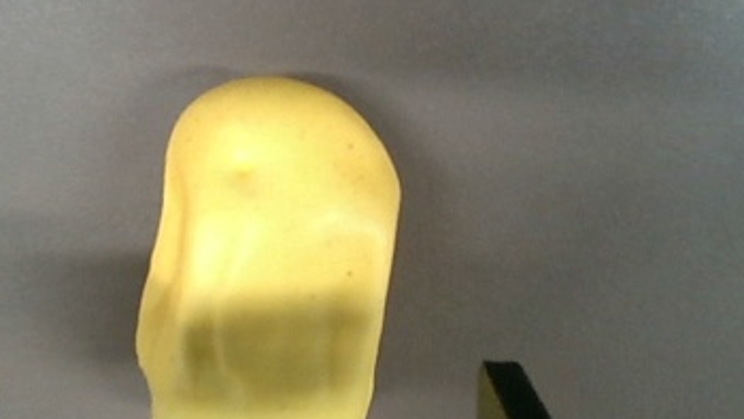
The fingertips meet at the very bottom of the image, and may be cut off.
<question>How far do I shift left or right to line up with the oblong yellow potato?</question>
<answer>0.7cm to the right</answer>
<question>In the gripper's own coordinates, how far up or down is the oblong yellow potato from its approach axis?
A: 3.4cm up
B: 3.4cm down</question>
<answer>A</answer>
